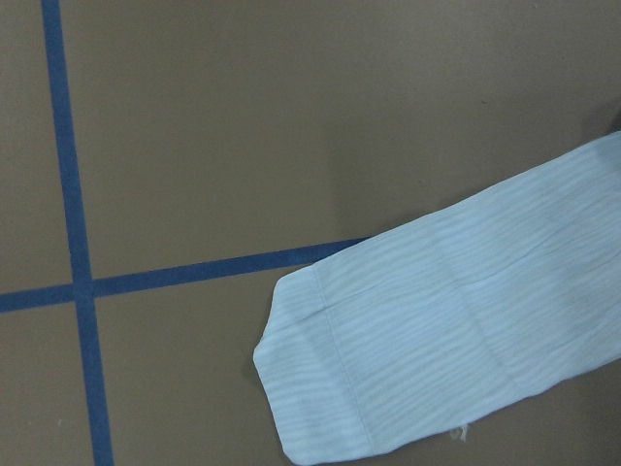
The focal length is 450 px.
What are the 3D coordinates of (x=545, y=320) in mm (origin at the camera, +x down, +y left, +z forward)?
(53, -146, 281)

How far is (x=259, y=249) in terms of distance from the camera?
0.26m

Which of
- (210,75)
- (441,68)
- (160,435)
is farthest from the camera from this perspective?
(441,68)

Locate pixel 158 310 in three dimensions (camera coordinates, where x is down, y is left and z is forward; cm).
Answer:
(4.2, 8.5, 25.2)

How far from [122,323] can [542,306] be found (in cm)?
25.1

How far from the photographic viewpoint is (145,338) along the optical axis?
25.0 cm

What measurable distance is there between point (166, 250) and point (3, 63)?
140 mm

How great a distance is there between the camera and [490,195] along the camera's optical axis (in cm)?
28.3

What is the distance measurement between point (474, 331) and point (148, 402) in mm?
193

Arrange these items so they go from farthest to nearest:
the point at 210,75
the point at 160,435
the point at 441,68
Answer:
the point at 441,68, the point at 210,75, the point at 160,435

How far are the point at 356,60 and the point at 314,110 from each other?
42 mm

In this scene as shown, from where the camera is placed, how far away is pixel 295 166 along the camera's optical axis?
0.27 metres

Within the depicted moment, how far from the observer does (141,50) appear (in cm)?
26.4

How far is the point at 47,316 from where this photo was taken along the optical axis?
24.4cm

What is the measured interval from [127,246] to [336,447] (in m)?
0.16

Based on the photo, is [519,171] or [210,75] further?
[519,171]

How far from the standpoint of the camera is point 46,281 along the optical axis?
24.6 centimetres

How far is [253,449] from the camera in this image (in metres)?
0.25

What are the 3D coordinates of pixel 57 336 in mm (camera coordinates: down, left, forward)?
(55, 137, 244)

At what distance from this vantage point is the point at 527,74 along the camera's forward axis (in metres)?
0.30

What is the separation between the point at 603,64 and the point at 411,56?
0.444ft

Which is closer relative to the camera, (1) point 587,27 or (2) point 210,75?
(2) point 210,75

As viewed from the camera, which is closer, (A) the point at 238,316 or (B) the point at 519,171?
(A) the point at 238,316
